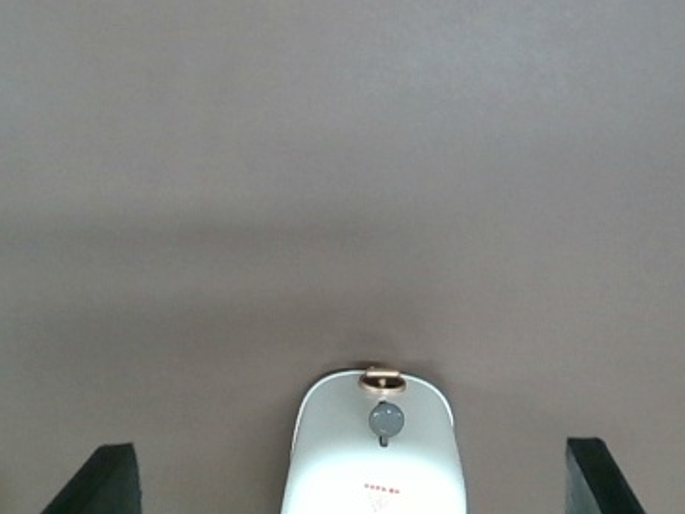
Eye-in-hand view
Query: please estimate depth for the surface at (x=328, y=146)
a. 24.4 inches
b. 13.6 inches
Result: a.
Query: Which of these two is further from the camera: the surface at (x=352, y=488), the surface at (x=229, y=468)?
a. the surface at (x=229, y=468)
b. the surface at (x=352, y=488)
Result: a.
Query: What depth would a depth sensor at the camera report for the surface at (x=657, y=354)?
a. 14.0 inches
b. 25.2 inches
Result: b.
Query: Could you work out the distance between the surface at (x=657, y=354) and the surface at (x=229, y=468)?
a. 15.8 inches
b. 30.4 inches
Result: a.
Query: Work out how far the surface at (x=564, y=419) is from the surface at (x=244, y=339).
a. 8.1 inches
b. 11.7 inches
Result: b.
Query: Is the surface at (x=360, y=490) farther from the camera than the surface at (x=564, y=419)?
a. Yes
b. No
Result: b.
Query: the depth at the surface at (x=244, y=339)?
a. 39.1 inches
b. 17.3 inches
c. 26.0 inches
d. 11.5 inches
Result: c.
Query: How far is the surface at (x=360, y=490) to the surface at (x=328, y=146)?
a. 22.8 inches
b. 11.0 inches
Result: b.
